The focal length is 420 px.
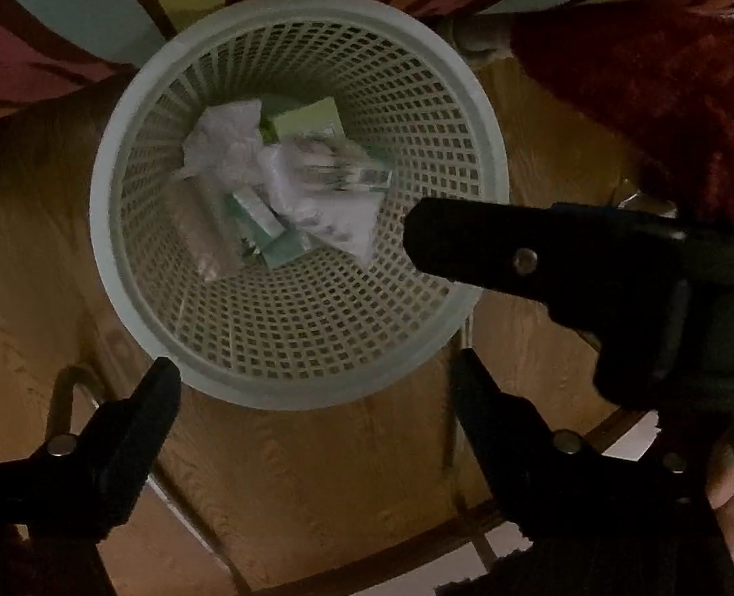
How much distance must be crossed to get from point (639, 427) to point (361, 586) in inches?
29.56

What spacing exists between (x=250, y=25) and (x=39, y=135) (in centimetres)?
29.8

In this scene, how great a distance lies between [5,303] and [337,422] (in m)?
0.458

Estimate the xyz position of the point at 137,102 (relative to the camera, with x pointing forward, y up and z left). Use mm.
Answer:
(151, 87, 101)

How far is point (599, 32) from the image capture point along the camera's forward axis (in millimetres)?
236

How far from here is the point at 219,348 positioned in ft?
0.813

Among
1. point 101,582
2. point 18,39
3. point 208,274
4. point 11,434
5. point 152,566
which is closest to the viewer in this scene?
point 101,582

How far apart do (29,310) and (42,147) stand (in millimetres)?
181

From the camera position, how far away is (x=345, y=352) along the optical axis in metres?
0.291

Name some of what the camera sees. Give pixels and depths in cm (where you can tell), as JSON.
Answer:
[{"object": "mesh basket", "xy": [152, 313]}, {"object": "blurred patterned packet", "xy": [338, 164], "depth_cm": 32.0}, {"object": "wooden floor", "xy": [348, 481], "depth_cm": 63.0}]

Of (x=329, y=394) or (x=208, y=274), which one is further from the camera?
(x=208, y=274)

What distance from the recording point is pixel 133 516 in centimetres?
50.8

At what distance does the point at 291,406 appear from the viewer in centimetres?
24.9

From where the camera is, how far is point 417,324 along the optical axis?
293 mm

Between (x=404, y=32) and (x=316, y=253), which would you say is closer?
(x=404, y=32)

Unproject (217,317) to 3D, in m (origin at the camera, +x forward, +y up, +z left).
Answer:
(0.276, -0.014, 0.103)

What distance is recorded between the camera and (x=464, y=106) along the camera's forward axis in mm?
230

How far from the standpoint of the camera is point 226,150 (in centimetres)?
30.0
